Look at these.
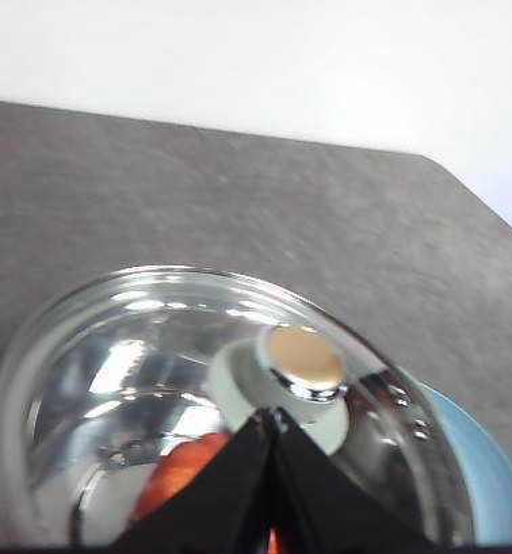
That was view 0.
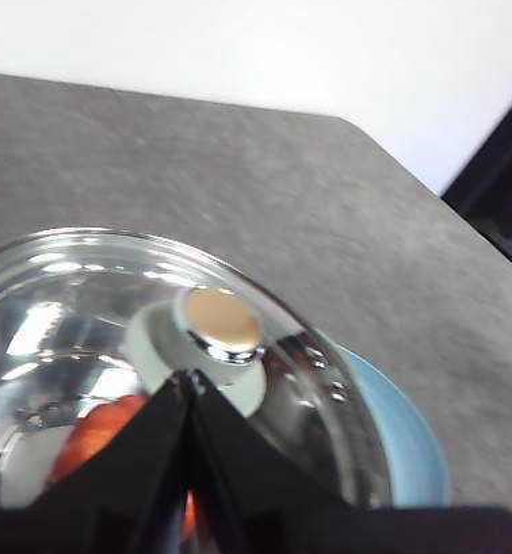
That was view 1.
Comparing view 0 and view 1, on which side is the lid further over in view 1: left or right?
left
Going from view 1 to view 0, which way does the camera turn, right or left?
left
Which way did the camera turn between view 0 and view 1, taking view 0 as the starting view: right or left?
right
